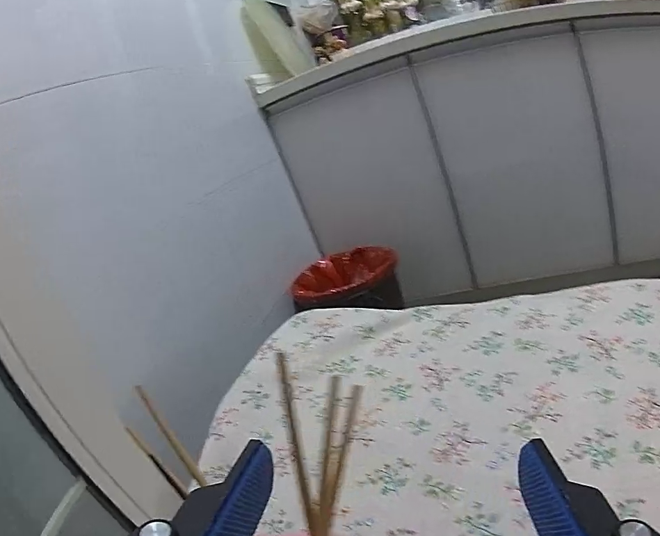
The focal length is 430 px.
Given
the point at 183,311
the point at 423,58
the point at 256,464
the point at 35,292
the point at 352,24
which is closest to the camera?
the point at 256,464

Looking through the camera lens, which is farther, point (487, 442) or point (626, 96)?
point (626, 96)

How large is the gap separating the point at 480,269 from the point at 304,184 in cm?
52.2

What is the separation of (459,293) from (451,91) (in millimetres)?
544

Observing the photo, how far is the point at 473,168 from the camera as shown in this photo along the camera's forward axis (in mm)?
988

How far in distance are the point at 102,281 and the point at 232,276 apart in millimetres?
320

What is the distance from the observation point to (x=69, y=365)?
1.245 ft

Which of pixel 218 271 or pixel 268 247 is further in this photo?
pixel 268 247

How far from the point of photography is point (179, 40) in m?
0.83

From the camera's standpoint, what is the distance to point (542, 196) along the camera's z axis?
0.96 metres

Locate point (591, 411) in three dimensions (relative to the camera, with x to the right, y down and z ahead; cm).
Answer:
(25.0, 13.3, 33.9)

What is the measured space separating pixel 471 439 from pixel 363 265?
0.72 metres

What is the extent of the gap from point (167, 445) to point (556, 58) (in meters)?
1.10

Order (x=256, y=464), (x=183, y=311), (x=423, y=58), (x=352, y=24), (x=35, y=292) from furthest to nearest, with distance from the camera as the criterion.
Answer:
(x=352, y=24), (x=423, y=58), (x=183, y=311), (x=35, y=292), (x=256, y=464)

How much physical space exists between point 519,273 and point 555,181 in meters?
0.27

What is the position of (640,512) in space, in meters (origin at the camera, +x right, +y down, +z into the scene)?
(0.237, 0.182, 0.225)

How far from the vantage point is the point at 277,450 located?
47.9 centimetres

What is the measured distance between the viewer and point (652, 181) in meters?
0.83

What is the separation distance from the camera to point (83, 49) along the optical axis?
1.934ft

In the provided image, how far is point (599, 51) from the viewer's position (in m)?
0.76

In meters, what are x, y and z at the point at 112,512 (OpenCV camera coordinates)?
(-0.251, 0.248, 0.368)

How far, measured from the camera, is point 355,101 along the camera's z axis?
1.01m

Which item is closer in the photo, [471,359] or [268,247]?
[471,359]
